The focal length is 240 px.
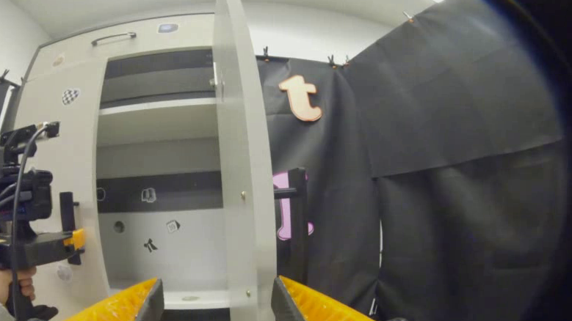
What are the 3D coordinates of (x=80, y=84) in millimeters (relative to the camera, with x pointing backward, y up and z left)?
(-334, 211, 408)

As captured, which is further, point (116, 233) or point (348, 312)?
point (116, 233)

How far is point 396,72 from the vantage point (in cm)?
98.2

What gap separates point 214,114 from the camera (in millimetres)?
489

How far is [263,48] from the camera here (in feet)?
3.784

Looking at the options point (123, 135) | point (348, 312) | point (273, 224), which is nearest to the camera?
point (348, 312)

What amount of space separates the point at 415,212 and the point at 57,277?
49.65 inches

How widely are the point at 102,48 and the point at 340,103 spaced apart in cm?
108.3

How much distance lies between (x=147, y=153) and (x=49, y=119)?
1.148 ft

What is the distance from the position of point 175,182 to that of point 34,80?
545mm

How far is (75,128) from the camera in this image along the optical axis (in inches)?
12.35

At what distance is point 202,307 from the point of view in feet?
1.192

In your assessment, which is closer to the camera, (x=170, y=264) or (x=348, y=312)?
(x=348, y=312)

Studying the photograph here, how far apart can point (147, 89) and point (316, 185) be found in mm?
793

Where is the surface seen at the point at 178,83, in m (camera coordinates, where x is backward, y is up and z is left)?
(-0.587, 0.261, 0.286)

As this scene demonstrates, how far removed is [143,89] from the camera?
572 millimetres

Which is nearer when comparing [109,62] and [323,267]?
[109,62]

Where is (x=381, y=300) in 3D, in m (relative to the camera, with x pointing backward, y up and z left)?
(-1.003, -0.805, -0.598)

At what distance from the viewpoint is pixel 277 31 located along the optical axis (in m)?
1.219

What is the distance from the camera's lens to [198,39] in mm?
441

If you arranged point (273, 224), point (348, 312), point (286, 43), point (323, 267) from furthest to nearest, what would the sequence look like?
point (286, 43) → point (323, 267) → point (273, 224) → point (348, 312)

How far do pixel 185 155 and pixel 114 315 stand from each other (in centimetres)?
64.6

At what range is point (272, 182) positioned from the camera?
155 millimetres
